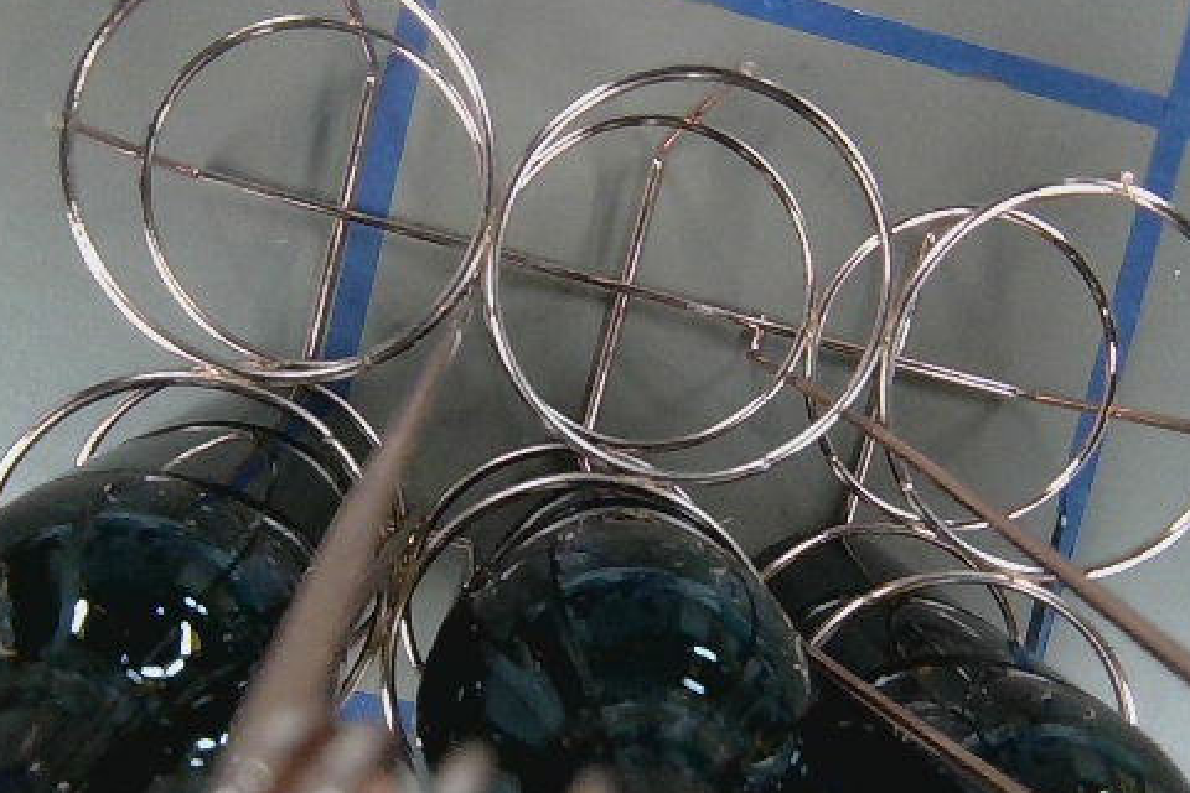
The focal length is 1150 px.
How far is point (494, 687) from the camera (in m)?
0.18
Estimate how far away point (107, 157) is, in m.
0.34
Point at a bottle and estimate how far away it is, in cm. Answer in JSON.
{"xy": [618, 643], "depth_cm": 17.5}
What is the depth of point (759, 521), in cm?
36.4
